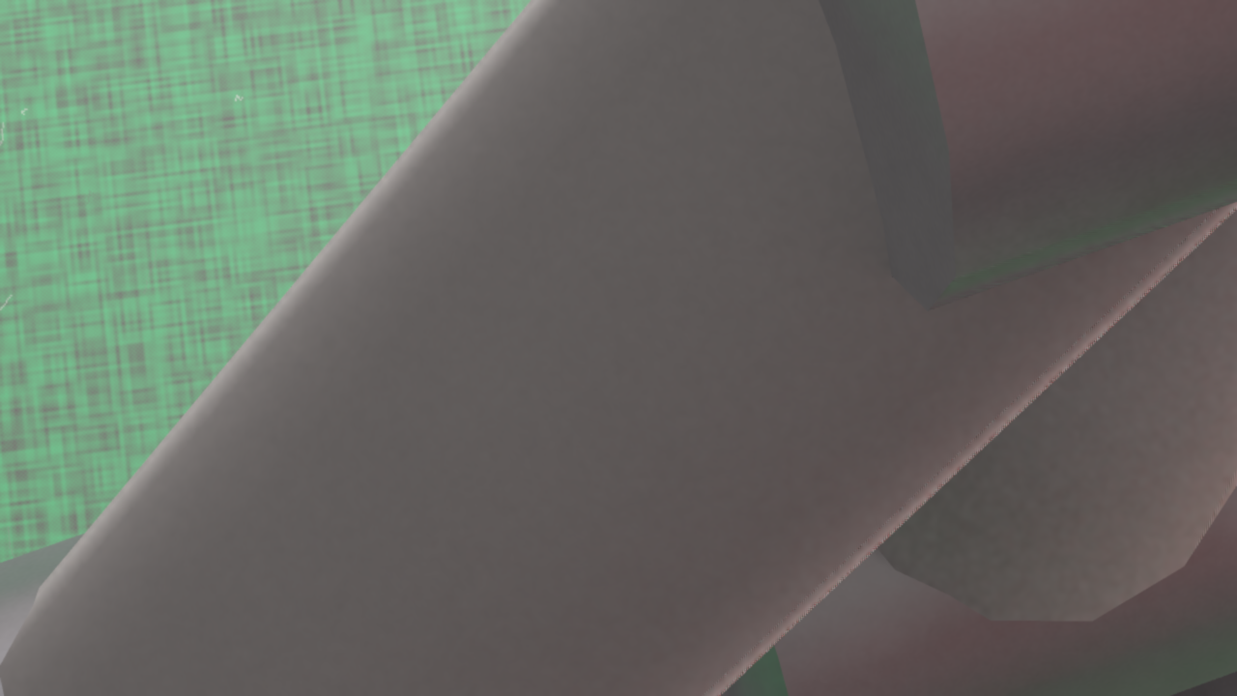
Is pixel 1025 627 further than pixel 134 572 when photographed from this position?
Yes

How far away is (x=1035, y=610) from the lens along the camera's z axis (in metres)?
0.692

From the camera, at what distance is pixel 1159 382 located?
1.873 feet

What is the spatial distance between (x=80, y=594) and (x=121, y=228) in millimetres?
293

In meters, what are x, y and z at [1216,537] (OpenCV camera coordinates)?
(0.097, 0.031, 0.701)

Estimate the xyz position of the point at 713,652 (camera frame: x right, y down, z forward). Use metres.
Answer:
(0.012, 0.037, 0.530)

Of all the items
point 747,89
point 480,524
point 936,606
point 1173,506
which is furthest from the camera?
point 936,606

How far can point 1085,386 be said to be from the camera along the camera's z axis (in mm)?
570

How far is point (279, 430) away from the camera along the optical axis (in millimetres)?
534

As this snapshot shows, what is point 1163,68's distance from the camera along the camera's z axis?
420 millimetres

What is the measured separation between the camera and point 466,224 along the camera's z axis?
0.504 meters

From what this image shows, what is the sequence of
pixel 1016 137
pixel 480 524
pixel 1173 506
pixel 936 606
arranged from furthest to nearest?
pixel 936 606 > pixel 1173 506 > pixel 480 524 > pixel 1016 137

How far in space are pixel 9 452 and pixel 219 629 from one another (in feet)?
1.007

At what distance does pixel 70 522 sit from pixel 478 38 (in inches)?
5.06

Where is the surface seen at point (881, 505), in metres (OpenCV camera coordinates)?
(0.031, 0.018, 0.509)

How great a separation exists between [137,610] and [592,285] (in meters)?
0.099

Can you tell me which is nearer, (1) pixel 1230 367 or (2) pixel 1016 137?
(2) pixel 1016 137

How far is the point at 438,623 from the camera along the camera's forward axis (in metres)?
0.524

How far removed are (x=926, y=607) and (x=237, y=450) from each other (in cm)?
18.1

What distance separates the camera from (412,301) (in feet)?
1.677

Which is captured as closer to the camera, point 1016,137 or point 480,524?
point 1016,137

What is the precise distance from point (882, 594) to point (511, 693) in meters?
0.171

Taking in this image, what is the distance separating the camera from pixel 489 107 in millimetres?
505
